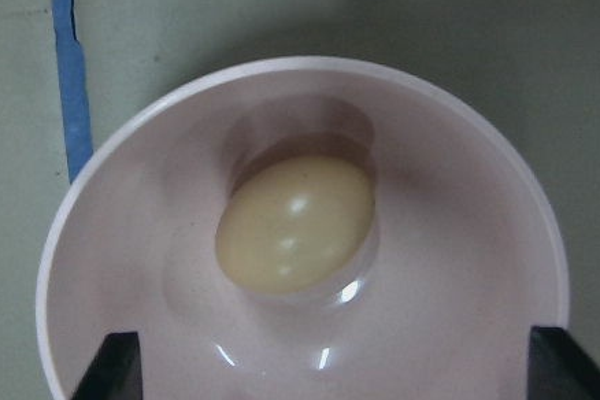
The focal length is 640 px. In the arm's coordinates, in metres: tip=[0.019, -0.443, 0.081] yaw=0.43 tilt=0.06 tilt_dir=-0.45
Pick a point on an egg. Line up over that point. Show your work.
Egg: at (296, 222)
Going straight down, the gripper lands at: (313, 270)
Gap right in the image ~ -0.005 m
Gap up in the image ~ 0.017 m
Image right, in the arm's axes = (cos(yaw), sin(yaw)) = (cos(0.43), sin(0.43)) = (0.909, 0.417)
Image up, in the arm's axes = (-sin(yaw), cos(yaw)) = (-0.417, 0.909)
Move = gap right * image right + gap up * image up = -0.005 * (0.909, 0.417) + 0.017 * (-0.417, 0.909) = (-0.012, 0.013) m
Goal = tip + move = (0.019, -0.443) + (-0.012, 0.013) = (0.007, -0.430) m
Length of the move = sqrt((-0.012)**2 + 0.013**2) = 0.018 m
Lined up already (within 0.02 m)? 0.018 < 0.02, so yes
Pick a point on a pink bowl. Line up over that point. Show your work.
Pink bowl: at (406, 350)
Going straight down, the gripper lands at: (313, 270)
Gap right in the image ~ 0.034 m
Gap up in the image ~ -0.034 m
Image right, in the arm's axes = (cos(yaw), sin(yaw)) = (cos(0.43), sin(0.43)) = (0.909, 0.417)
Image up, in the arm's axes = (-sin(yaw), cos(yaw)) = (-0.417, 0.909)
Move = gap right * image right + gap up * image up = 0.034 * (0.909, 0.417) + (-0.034) * (-0.417, 0.909) = (0.045, -0.017) m
Goal = tip + move = (0.019, -0.443) + (0.045, -0.017) = (0.064, -0.460) m
Length of the move = sqrt(0.045**2 + (-0.017)**2) = 0.048 m
Lined up already (within 0.02 m)? 0.048 >= 0.02, so no
